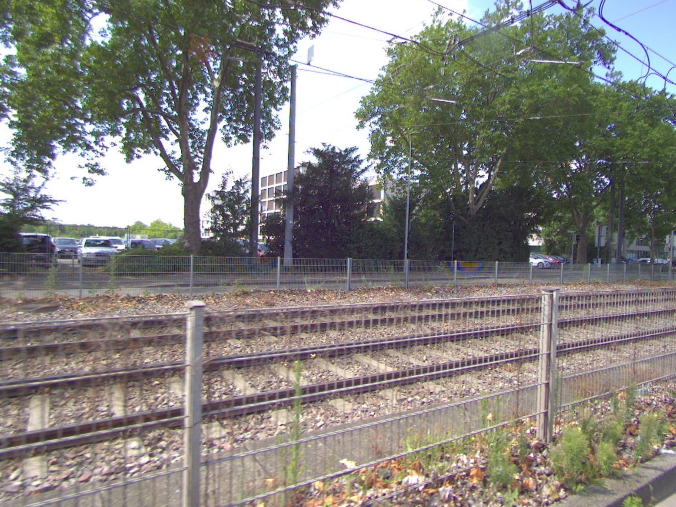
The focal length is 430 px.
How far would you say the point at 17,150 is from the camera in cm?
1686

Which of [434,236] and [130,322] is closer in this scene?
[130,322]

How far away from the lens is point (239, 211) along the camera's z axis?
22505mm

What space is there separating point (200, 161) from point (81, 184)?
214 inches

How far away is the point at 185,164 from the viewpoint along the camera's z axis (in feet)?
67.4

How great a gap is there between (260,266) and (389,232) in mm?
8786

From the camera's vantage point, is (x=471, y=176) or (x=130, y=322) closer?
(x=130, y=322)

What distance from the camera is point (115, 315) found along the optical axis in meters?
8.98

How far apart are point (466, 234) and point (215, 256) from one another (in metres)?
18.9

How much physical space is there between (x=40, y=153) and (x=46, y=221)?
277cm

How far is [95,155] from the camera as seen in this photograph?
1864cm

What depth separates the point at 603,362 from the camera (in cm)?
647

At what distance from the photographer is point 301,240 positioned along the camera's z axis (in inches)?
948

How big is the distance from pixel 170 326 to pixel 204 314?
4.33 feet

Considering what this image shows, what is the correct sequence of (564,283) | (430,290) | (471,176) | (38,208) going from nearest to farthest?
(430,290) → (38,208) → (564,283) → (471,176)

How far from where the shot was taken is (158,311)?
9.56m

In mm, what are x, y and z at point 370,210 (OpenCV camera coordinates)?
(1980, -2488, 26114)

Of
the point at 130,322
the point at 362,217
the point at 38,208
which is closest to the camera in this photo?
the point at 130,322

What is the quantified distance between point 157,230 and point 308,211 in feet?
27.9

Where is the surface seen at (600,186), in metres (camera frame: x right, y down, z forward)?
(23.61, -5.75, 39.37)

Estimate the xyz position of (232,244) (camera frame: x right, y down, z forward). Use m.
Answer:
(-5.43, -0.44, 21.92)

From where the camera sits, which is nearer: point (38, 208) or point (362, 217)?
point (38, 208)

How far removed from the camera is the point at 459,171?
112 ft
